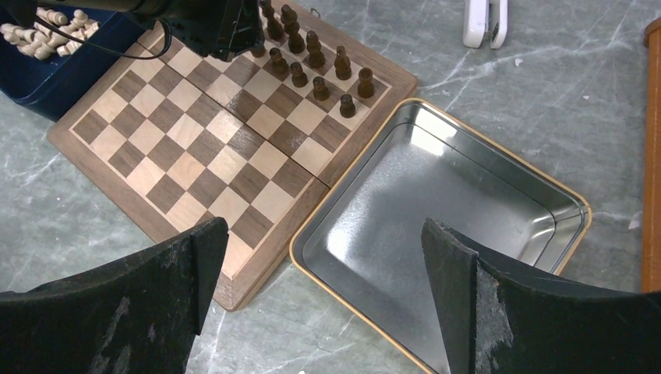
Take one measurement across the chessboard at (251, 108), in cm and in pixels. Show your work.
Real size ≈ 28.6 cm
Edge pixels: (139, 226), (330, 26)
Size in pixels = sqrt((330 - 139)^2 + (226 - 26)^2) = 277 px
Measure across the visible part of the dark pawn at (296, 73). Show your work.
Real size ≈ 2.5 cm
Edge pixels: (291, 63), (303, 85)
Size in pixels = sqrt((303 - 291)^2 + (85 - 63)^2) = 25 px
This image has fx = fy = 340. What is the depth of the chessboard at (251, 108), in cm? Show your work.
Depth = focal length * real size / size in pixels = 340 * 28.6 / 277 = 35.1 cm
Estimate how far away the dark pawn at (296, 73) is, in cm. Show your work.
Depth = focal length * real size / size in pixels = 340 * 2.5 / 25 = 34.0 cm
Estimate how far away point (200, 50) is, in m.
0.270
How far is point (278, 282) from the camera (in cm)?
32.5
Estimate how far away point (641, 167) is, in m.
0.323
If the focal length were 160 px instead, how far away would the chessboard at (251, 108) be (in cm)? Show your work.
Depth = focal length * real size / size in pixels = 160 * 28.6 / 277 = 16.5 cm
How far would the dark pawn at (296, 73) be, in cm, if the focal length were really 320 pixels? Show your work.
Depth = focal length * real size / size in pixels = 320 * 2.5 / 25 = 32.0 cm
